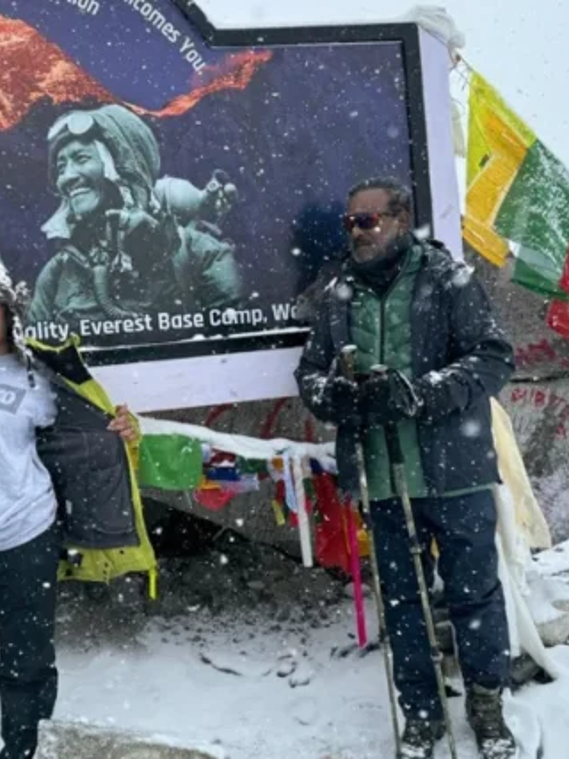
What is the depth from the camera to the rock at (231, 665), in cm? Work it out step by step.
Edges: (199, 657), (272, 670)
True size across the line of sight ~ 37.6 cm
Size in pixels = sqrt((272 - 199)**2 + (670 - 657)**2) = 74 px
Focal length ~ 1010 px
Depth = focal length * true size / size in pixels = 1010 * 37.6 / 74 = 513.2 cm
